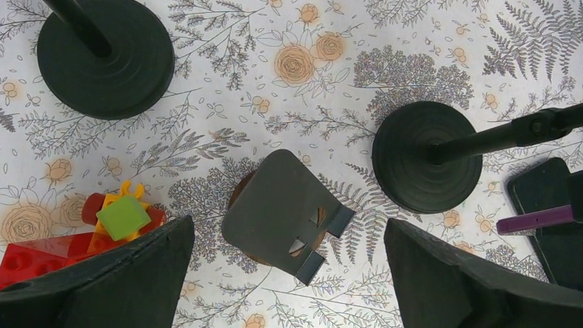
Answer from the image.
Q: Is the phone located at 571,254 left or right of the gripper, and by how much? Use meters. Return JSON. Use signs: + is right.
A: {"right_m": 0.30}
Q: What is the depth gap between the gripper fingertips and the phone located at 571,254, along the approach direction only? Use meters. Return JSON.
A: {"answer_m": 0.09}
